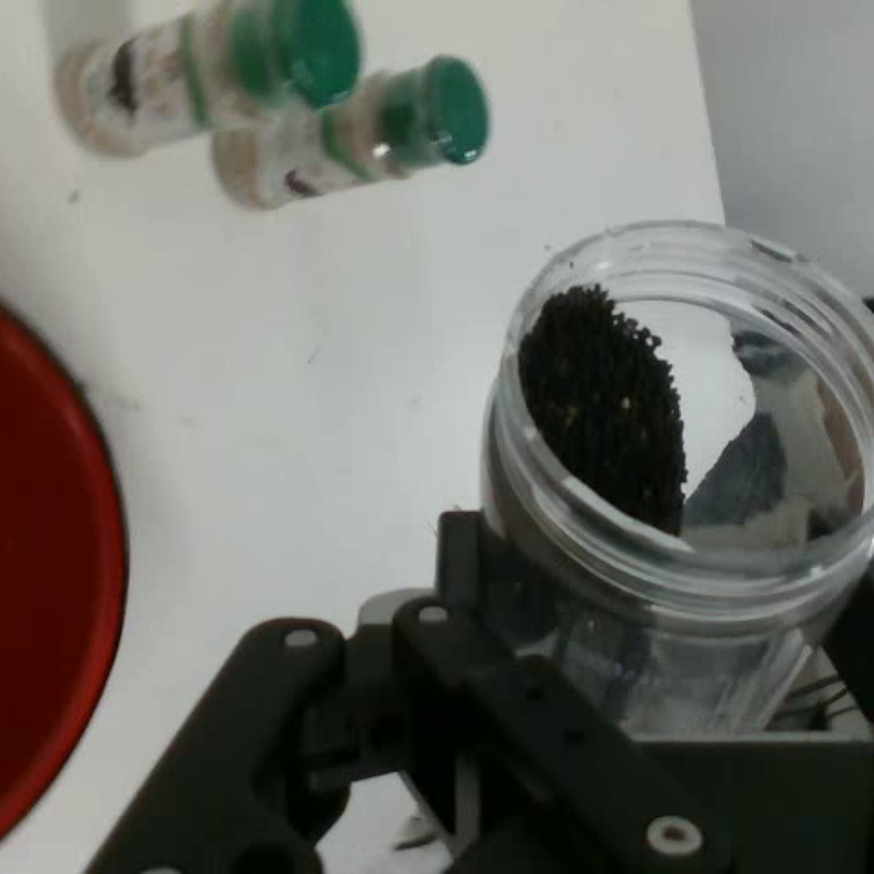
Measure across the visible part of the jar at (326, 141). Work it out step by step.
Actual size ≈ 10.7 cm
Edges: (216, 169), (485, 102)
Size in the image = √((485 − 216)² + (169 − 102)²) = 277 px
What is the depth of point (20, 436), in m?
0.301
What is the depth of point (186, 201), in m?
0.408
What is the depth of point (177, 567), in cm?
39.9
